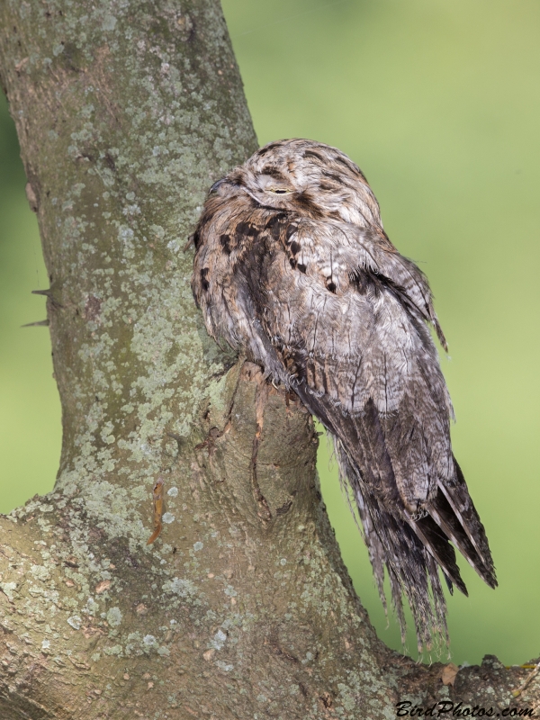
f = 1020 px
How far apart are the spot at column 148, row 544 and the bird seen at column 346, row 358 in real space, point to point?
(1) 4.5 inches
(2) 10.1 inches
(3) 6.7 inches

3

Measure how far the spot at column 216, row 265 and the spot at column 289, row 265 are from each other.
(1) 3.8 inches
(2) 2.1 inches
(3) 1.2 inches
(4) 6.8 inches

2

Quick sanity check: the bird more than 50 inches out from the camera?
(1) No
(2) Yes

1

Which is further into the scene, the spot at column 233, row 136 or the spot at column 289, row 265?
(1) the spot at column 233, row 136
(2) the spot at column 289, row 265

1

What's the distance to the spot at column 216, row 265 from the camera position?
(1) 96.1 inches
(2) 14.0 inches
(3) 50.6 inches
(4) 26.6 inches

4

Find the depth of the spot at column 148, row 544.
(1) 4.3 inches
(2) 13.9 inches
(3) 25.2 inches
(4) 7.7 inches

3

